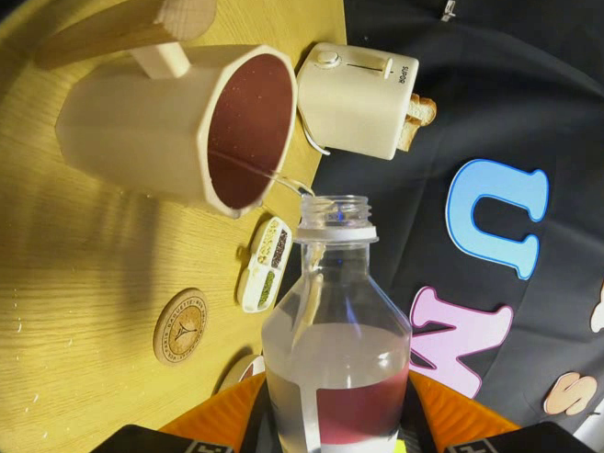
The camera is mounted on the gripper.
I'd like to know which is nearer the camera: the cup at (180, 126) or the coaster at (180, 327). the cup
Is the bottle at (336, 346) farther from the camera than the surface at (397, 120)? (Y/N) N
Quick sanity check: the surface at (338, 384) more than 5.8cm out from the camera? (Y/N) Y
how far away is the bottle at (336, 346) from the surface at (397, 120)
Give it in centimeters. 35.6cm
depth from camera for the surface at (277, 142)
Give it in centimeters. 14.1cm
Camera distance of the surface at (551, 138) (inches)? 24.7in
